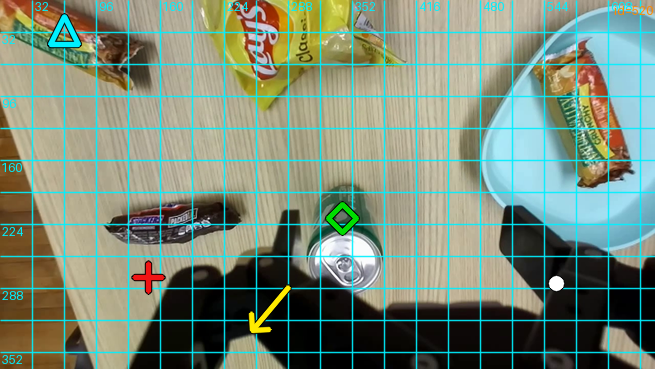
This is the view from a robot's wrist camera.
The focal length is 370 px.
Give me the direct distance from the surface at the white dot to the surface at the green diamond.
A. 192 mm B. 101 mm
A. 192 mm
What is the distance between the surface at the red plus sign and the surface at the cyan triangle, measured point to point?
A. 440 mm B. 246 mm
B. 246 mm
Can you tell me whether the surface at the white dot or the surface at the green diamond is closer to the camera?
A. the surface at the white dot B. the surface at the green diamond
A. the surface at the white dot
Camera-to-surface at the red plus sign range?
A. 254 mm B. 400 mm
B. 400 mm
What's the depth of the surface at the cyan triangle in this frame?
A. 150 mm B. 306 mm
B. 306 mm
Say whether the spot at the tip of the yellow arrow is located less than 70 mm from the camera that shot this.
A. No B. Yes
A. No
